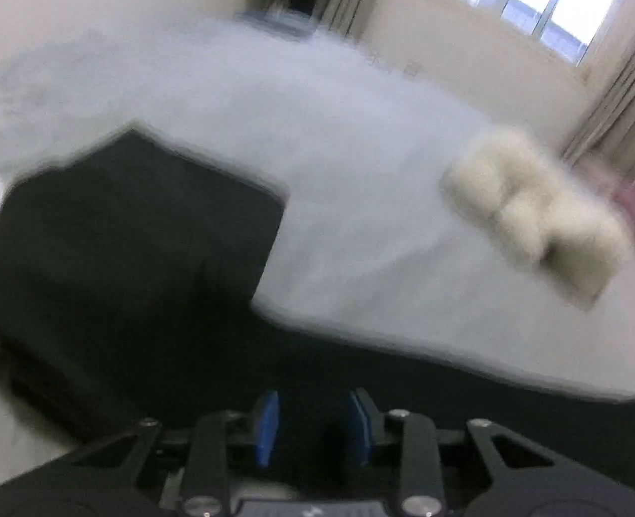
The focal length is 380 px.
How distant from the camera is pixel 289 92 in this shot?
534mm

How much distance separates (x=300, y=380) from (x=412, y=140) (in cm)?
47.7

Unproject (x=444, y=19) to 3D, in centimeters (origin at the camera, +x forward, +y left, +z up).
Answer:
(187.5, -77.3, 150.9)

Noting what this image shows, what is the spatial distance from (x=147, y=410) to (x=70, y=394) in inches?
1.39

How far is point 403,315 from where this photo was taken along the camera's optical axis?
0.813 feet

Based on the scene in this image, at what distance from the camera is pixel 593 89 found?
1692mm

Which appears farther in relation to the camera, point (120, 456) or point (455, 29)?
point (455, 29)

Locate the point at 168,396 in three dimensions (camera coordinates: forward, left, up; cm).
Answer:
(14.2, 6.4, -5.7)

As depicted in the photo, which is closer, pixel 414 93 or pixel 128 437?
pixel 128 437

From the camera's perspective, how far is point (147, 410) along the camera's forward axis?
13.4 centimetres

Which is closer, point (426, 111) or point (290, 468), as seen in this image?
point (290, 468)

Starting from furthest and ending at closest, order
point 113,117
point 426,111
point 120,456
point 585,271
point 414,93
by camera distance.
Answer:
point 414,93 → point 426,111 → point 585,271 → point 113,117 → point 120,456

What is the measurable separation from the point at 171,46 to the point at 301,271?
61.7 centimetres

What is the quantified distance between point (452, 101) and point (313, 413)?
3.730 feet

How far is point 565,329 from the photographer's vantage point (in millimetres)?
322

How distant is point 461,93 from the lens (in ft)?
6.835

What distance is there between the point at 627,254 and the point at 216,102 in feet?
1.850

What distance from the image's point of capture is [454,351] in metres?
0.239

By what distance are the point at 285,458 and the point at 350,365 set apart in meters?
0.063

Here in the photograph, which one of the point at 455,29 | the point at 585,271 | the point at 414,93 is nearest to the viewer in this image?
the point at 585,271

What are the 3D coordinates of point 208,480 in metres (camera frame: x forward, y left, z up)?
(0.067, 0.023, -0.046)

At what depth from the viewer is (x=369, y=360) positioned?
0.198 meters

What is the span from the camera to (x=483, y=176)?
0.441m
